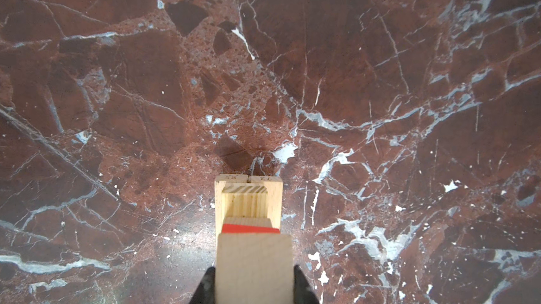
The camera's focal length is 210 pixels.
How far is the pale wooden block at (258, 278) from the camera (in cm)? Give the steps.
Real span ≈ 2.9 cm
Opposite edges: (215, 278), (293, 278)
Span in the image = 293 - 215 = 78 px
Depth = focal length * real span / span in the image = 210 * 2.9 / 78 = 7.8 cm
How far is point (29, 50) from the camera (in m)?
0.171
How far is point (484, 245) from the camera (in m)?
0.208
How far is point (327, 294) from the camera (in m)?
0.213
